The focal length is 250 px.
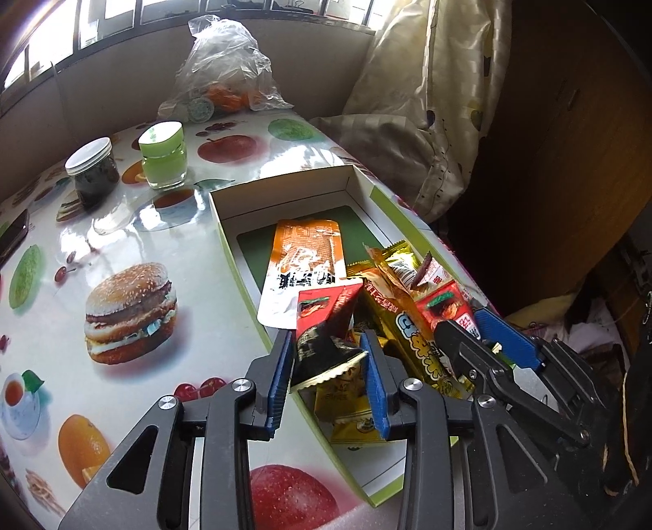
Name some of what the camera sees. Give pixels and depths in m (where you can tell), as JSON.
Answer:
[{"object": "bag", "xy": [222, 69], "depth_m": 0.274}, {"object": "box", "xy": [228, 228]}]

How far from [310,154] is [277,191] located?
0.414 feet

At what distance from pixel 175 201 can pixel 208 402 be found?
22.5cm

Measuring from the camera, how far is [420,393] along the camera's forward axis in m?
0.072

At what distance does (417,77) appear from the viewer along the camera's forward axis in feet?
1.530

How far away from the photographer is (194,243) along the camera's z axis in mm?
197

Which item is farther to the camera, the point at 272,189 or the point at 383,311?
the point at 272,189

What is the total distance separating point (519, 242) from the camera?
63.9 centimetres

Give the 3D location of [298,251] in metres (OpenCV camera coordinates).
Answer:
(-0.018, -0.016, 0.182)

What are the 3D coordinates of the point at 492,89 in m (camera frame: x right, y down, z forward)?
(0.389, -0.424, 0.357)

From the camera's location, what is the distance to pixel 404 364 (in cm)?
15.8

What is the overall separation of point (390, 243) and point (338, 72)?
1.846 ft

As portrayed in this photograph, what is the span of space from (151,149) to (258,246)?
0.162 meters

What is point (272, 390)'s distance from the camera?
0.078 meters

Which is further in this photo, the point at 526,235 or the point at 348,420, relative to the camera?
the point at 526,235

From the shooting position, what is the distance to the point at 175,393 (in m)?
0.128

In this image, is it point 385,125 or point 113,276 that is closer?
point 113,276

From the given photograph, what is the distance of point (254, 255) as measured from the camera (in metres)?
0.198
